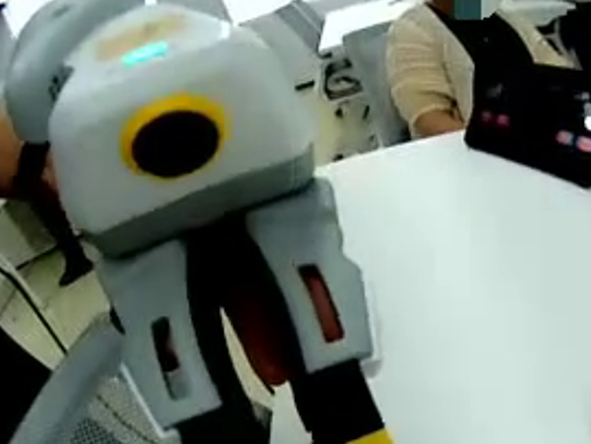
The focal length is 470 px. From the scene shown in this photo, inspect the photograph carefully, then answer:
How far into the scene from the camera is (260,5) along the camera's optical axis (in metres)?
4.077

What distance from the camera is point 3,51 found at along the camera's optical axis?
3.904m

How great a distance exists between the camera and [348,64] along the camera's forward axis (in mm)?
2135

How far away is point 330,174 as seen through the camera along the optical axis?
713 mm

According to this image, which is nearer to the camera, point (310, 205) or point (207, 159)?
point (207, 159)

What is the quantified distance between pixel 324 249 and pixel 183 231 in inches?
1.78

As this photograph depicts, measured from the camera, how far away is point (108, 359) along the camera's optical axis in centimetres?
29.6

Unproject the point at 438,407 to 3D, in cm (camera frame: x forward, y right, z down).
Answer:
(30.6, 10.5, 13.3)

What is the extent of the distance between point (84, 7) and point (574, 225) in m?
0.470

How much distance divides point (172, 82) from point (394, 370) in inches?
12.31

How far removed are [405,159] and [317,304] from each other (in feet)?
1.894

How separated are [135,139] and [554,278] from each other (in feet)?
1.270

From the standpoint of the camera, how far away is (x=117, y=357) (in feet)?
0.992

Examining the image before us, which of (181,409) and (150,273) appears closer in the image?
(181,409)

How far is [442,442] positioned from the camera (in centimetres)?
28.0

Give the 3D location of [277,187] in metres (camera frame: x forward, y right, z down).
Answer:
(0.144, -0.005, -0.011)

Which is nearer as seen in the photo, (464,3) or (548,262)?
(548,262)

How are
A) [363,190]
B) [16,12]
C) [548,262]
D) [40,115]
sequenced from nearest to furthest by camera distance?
[40,115]
[548,262]
[363,190]
[16,12]

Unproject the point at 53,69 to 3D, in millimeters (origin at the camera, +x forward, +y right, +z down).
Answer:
(112, -66, -46)

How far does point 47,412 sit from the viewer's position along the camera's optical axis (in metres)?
0.248

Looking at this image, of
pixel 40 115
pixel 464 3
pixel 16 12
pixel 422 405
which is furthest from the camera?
pixel 16 12

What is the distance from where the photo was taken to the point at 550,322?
0.334 metres

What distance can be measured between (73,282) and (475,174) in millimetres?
2785
